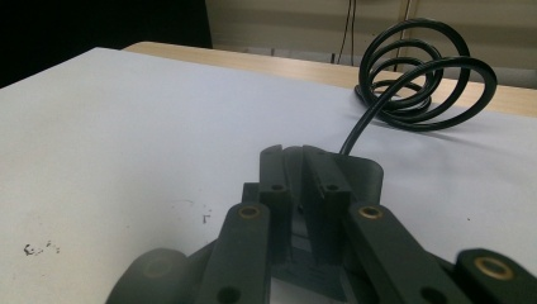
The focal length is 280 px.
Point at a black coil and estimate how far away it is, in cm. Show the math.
Location: (407, 112)
Edge pixels: (394, 26), (422, 130)
Span in the image = sqrt((422 - 394)^2 + (130 - 26)^2) = 108 px
Physical span ≈ 9.6 cm
Depth = focal length * physical span / span in the image = 280 * 9.6 / 108 = 24.9 cm
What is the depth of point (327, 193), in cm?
7.5
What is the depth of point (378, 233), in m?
0.060
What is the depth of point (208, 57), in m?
0.482
